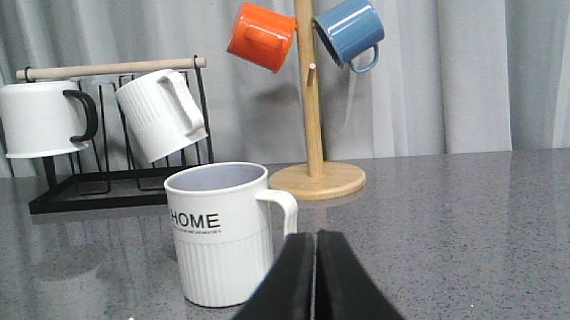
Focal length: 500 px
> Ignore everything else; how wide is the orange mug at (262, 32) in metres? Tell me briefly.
Somewhere near 0.07 meters.
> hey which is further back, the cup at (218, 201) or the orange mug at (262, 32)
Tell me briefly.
Looks like the orange mug.
